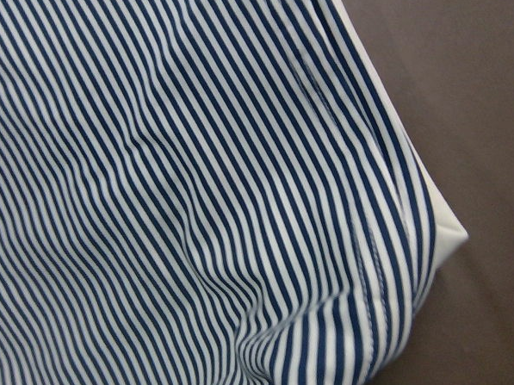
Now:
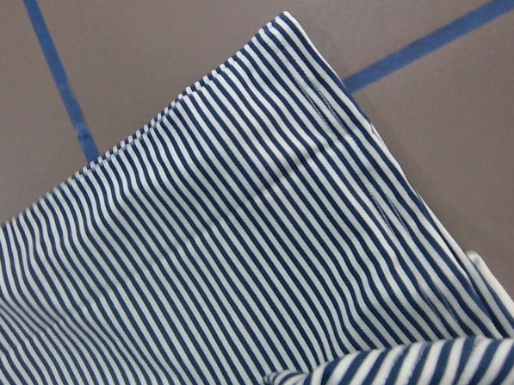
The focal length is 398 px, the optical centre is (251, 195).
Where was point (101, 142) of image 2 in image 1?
out of view
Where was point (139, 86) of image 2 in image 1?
out of view
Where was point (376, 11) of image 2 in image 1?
out of view
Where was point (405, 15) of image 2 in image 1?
out of view
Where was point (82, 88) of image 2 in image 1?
out of view
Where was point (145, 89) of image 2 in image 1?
out of view
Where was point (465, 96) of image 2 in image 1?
out of view
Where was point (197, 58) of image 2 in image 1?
out of view
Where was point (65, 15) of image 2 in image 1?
out of view
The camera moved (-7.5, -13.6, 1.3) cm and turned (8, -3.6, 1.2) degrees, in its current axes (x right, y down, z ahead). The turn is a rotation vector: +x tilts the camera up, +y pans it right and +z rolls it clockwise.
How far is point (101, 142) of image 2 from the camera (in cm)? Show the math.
In image 1: out of view, so can't triangulate
Estimated depth ≈ 25.6 cm
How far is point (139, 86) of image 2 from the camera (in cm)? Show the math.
In image 1: out of view, so can't triangulate
Estimated depth ≈ 25.3 cm
